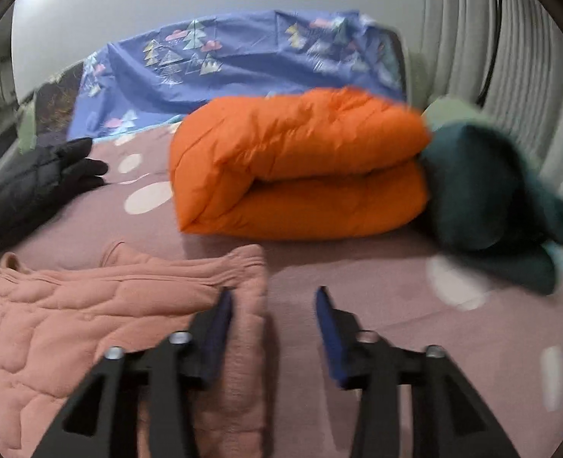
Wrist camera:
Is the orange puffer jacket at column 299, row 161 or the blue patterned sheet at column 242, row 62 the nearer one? The orange puffer jacket is closer to the camera.
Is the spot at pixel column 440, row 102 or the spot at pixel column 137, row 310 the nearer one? The spot at pixel column 137, row 310 is closer to the camera.
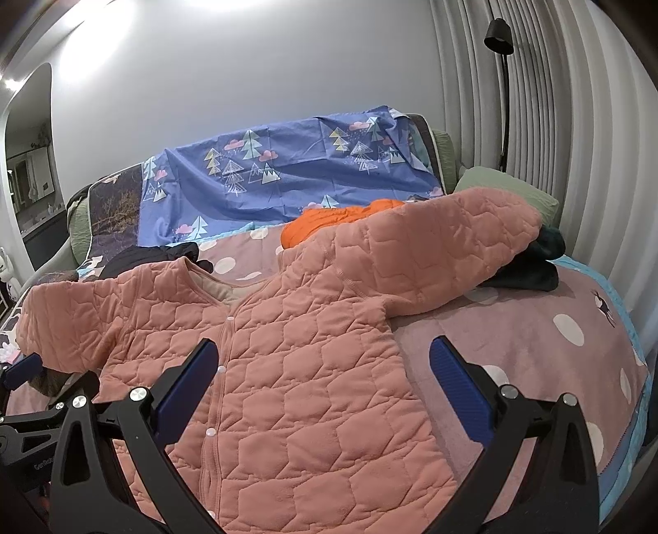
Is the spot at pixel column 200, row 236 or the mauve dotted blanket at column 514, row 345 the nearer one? The mauve dotted blanket at column 514, row 345 is closer to the camera.
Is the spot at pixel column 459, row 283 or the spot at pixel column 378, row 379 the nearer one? The spot at pixel column 378, row 379 is closer to the camera.
